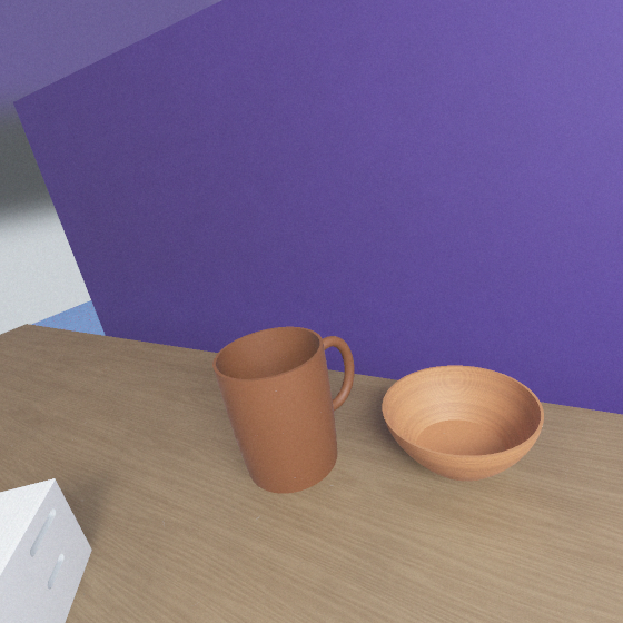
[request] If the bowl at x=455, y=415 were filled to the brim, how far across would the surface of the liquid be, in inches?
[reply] 4.6 inches
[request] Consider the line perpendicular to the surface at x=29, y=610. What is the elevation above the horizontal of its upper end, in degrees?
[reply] 0°
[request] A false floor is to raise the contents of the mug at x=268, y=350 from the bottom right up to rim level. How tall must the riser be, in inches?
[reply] 4.1 inches
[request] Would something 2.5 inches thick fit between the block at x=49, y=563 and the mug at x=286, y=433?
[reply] yes
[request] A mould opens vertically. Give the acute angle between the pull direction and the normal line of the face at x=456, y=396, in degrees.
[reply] 58°
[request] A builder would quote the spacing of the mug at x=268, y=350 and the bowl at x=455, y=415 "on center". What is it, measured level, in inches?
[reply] 5.7 inches
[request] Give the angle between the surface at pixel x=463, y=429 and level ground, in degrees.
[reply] 0°
